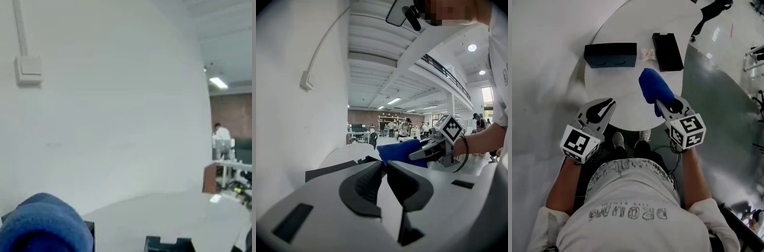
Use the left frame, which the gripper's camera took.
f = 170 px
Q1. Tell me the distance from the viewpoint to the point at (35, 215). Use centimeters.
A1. approximately 6.2cm

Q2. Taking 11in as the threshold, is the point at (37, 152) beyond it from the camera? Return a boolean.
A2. true

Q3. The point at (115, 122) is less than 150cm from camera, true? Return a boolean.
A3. true

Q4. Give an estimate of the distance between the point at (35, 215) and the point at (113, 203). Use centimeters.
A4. approximately 80.3cm

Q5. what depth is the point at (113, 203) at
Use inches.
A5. approximately 31.4in

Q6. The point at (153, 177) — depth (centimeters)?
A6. approximately 107.2cm

